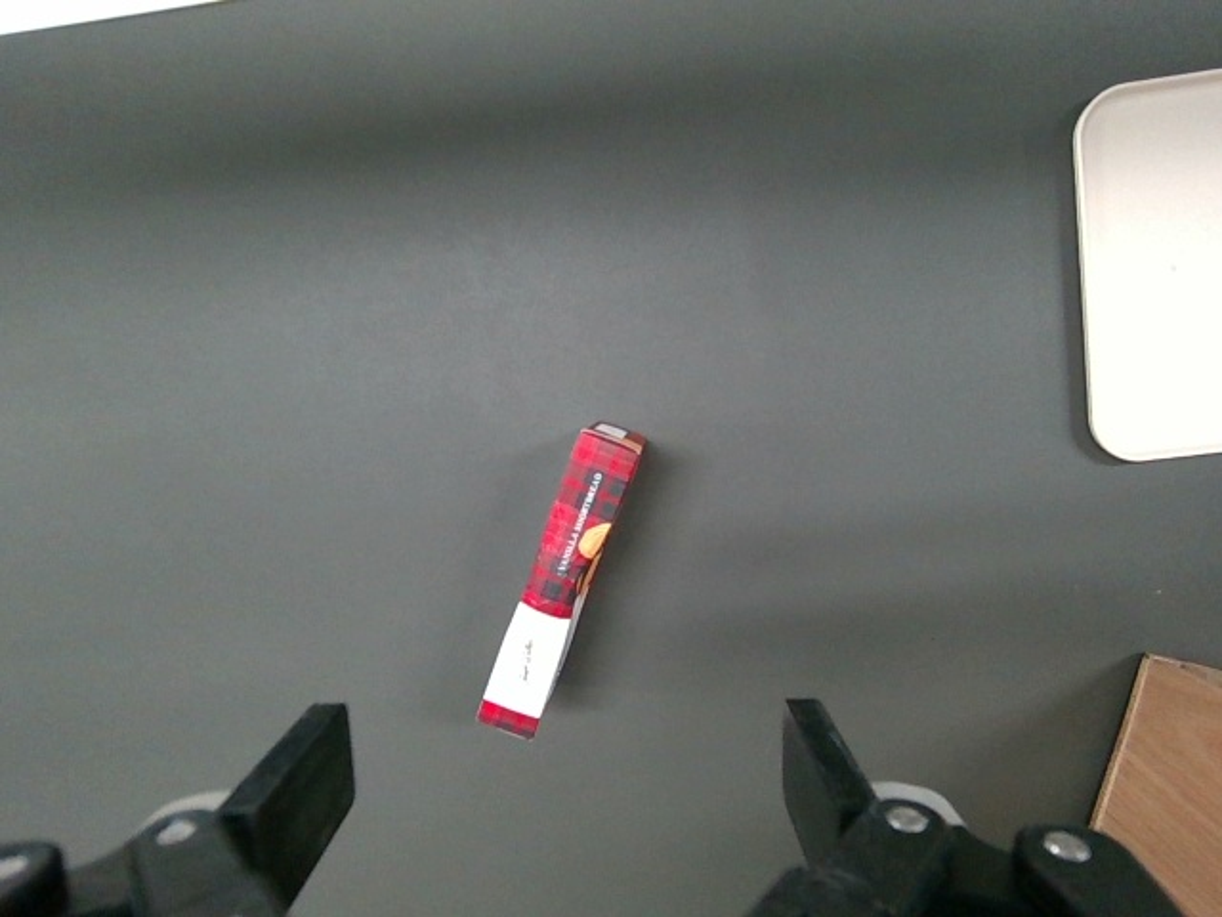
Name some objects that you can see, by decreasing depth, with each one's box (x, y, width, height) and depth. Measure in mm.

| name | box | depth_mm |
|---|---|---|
| white plastic tray | [1075, 71, 147, 389] | 516 |
| red and white box | [477, 422, 168, 317] | 480 |

